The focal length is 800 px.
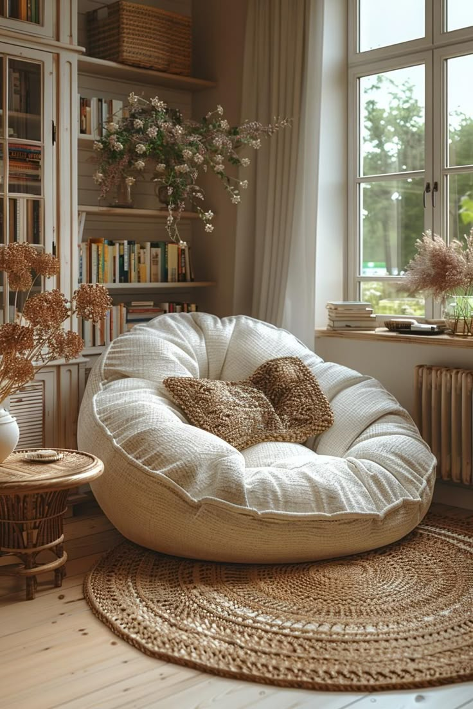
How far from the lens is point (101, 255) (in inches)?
155

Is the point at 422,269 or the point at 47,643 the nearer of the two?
the point at 47,643

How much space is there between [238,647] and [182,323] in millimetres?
1752

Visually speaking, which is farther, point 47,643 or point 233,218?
point 233,218

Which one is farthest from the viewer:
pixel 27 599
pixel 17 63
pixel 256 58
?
pixel 256 58

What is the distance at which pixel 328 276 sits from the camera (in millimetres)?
4242

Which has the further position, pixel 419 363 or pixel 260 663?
pixel 419 363

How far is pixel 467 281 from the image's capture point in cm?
355

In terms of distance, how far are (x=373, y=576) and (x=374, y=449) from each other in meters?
0.52

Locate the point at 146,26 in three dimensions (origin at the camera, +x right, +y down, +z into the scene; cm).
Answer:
(-45, -164, 399)

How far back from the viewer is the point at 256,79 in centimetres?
421

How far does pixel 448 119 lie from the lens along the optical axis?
3.88 meters

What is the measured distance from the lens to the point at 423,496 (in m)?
2.96

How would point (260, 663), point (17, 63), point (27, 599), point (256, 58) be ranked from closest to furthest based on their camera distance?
point (260, 663)
point (27, 599)
point (17, 63)
point (256, 58)

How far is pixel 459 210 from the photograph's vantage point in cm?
387

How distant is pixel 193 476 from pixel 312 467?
44 cm

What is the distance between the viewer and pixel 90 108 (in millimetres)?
3826

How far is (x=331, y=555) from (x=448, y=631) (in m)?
0.58

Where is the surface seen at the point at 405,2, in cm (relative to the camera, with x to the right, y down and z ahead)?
(85, -176, 399)

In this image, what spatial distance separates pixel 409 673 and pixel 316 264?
8.06 ft

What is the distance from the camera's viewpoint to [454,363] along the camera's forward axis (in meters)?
3.55

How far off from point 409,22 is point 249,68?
841 millimetres

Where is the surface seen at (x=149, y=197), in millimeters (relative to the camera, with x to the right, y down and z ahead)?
(-473, -854, 4336)
